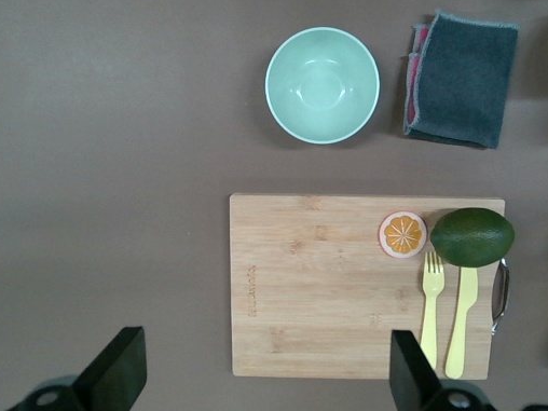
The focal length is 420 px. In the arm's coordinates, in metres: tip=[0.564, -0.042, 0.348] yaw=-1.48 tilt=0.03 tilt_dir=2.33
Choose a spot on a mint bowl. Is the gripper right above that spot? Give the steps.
Mint bowl: pixel (322, 76)
Going straight down, the gripper lands at: (294, 200)
Error right in the picture ≈ 0.033 m
Error up in the picture ≈ 0.144 m
Picture right, in the arm's axes = (cos(yaw), sin(yaw)) = (cos(-1.48), sin(-1.48)) = (0.091, -0.996)
Picture up, in the arm's axes = (-sin(yaw), cos(yaw)) = (0.996, 0.091)
Move = error right × picture right + error up × picture up = 0.033 × (0.091, -0.996) + 0.144 × (0.996, 0.091) = (0.146, -0.020) m
Goal = tip + move = (0.564, -0.042) + (0.146, -0.020) = (0.710, -0.062) m
Length of the move = √(0.146² + (-0.020)²) = 0.147 m
Lined up (within 0.02 m)? 0.147 ≥ 0.02, so no
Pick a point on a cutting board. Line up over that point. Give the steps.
Cutting board: pixel (319, 295)
Going straight down, the gripper lands at: (294, 200)
Error right in the picture ≈ 0.030 m
Error up in the picture ≈ -0.120 m
Picture right, in the arm's axes = (cos(yaw), sin(yaw)) = (cos(-1.48), sin(-1.48)) = (0.091, -0.996)
Picture up, in the arm's axes = (-sin(yaw), cos(yaw)) = (0.996, 0.091)
Move = error right × picture right + error up × picture up = 0.030 × (0.091, -0.996) + (-0.120) × (0.996, 0.091) = (-0.117, -0.041) m
Goal = tip + move = (0.564, -0.042) + (-0.117, -0.041) = (0.447, -0.083) m
Length of the move = √((-0.117)² + (-0.041)²) = 0.124 m
Already lined up (within 0.02 m)? 0.124 ≥ 0.02, so no
